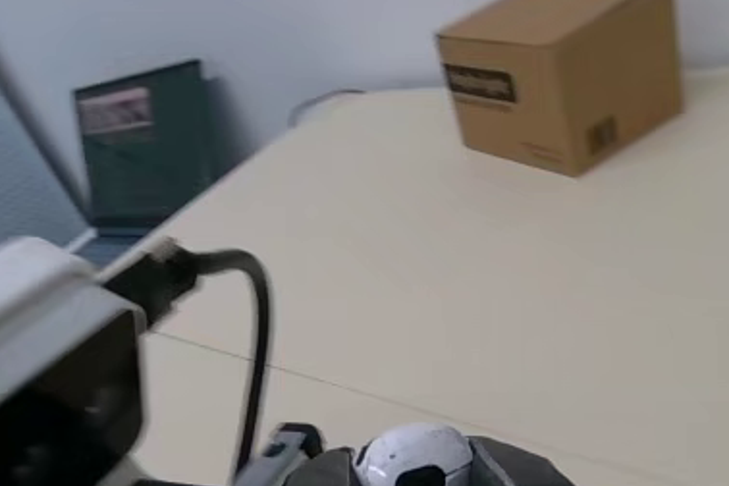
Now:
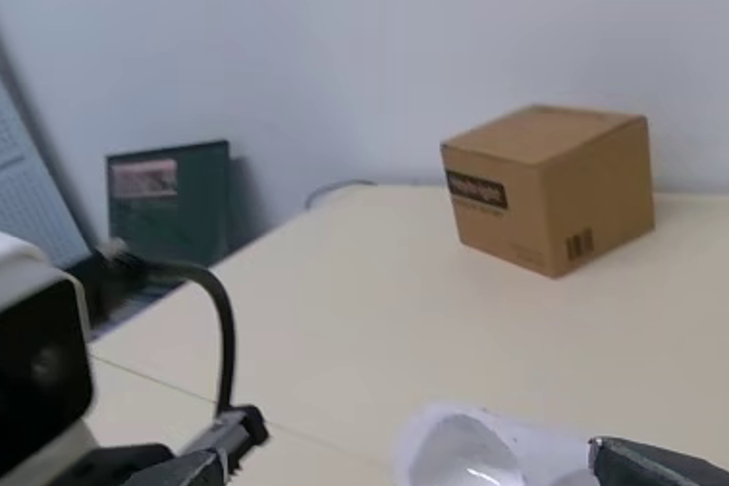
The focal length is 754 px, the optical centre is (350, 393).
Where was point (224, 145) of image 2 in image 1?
[196, 65]
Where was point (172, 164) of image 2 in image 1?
[143, 92]
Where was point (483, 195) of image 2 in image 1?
[487, 89]
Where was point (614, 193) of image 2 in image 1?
[637, 73]
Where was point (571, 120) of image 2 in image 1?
out of view
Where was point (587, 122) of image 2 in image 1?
out of view
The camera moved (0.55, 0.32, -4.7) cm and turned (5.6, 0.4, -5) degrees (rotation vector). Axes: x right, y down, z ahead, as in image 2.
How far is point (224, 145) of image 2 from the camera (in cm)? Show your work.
Match in image 1: (196, 65)
Lens distortion: small
Corrected for the turn = (196, 65) rotated by (-5.6, -0.4, 5) degrees = (221, 137)
Shift in y = 137 − 145 = -8 px, too small to triangulate
Estimated depth ≈ 98.9 cm
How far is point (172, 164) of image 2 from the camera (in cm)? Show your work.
Match in image 1: (143, 92)
Lens distortion: small
Corrected for the turn = (143, 92) rotated by (-5.6, -0.4, 5) degrees = (168, 158)
Shift in y = 158 − 164 = -6 px, too small to triangulate
Estimated depth ≈ 107.6 cm
